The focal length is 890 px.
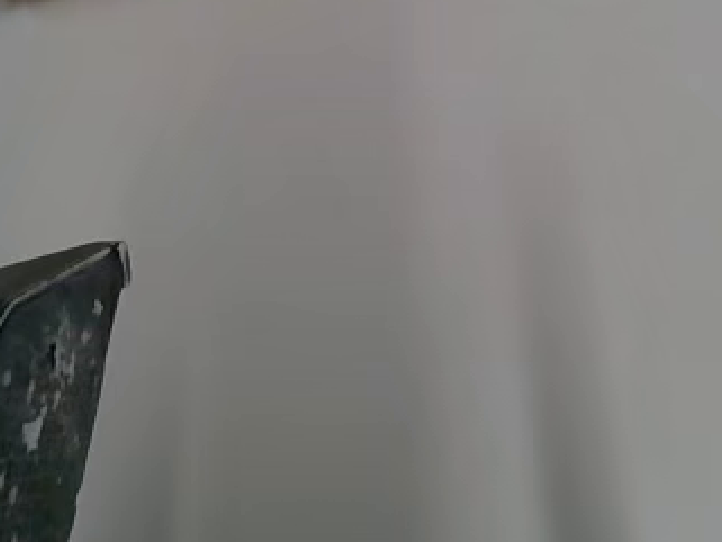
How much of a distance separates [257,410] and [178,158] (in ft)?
0.201

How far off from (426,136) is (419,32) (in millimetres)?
30

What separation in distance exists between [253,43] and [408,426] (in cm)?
10.0

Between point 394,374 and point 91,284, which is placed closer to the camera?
point 91,284

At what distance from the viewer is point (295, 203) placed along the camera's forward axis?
0.616 ft

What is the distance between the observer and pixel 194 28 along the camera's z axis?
0.214 meters

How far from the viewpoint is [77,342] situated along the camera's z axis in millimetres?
89

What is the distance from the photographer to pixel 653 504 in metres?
0.157

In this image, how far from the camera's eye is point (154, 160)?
0.196 m

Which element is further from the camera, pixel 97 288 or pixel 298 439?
pixel 298 439

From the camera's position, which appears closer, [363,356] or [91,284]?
[91,284]

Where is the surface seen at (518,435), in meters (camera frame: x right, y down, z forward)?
(0.029, 0.030, 0.165)

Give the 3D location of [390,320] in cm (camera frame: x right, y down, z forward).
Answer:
(0.6, 0.9, 17.5)

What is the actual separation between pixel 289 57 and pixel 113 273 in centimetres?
11.6

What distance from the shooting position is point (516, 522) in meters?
0.158

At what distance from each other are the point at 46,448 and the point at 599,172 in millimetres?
137

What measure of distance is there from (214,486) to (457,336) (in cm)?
5.3

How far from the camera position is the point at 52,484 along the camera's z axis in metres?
0.082

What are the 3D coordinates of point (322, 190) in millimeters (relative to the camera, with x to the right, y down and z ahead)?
(-8, -18, 189)

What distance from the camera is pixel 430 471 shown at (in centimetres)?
16.3

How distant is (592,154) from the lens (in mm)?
189
